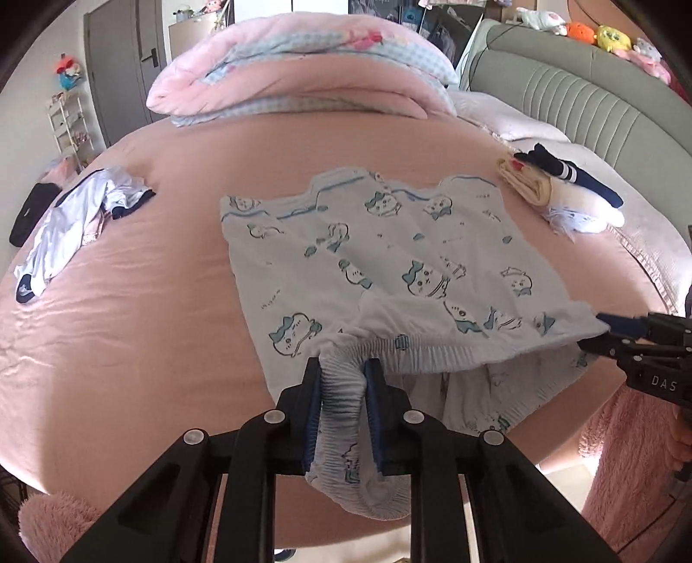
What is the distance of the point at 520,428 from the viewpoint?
154mm

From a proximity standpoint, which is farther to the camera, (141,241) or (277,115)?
(277,115)

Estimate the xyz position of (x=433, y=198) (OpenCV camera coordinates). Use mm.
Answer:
(115, -122, 307)

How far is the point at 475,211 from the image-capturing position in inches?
11.34

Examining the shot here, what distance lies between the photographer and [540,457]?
0.14m

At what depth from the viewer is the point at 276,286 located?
22.1 centimetres

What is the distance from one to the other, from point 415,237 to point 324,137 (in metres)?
0.38

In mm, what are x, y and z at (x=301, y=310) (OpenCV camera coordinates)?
(-31, 11, 205)

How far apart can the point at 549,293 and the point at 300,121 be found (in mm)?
664

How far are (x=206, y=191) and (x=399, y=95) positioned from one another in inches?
24.33

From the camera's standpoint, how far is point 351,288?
0.21 metres

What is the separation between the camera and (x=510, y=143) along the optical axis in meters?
0.60

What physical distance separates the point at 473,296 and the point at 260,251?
0.20 meters

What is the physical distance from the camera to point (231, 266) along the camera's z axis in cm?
24.3

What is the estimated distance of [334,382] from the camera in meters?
0.11

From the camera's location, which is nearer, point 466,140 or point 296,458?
point 296,458

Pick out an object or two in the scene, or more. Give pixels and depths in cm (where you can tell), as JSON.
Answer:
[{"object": "smooth salmon-pink sheet", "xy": [129, 303], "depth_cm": 22.1}, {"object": "padded grey-green headboard", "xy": [583, 95]}]
